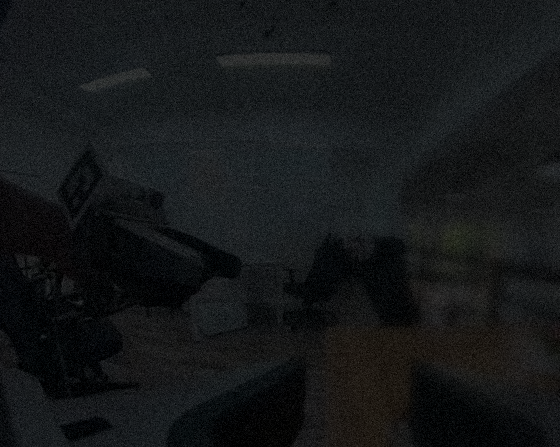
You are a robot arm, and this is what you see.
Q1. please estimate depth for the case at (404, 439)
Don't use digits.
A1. twenty-three centimetres

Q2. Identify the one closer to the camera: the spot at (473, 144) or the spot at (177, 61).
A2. the spot at (177, 61)

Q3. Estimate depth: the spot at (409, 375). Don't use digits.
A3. forty-three centimetres

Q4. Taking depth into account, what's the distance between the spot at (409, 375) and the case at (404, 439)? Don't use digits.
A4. twenty-four centimetres

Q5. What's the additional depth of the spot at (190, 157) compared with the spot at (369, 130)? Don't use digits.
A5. fifty-six centimetres

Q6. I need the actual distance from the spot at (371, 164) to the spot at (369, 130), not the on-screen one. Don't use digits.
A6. fifty-three centimetres

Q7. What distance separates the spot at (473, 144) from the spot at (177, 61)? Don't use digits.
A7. five hundred eighty-one centimetres

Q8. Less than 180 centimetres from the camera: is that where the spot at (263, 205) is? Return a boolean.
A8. false

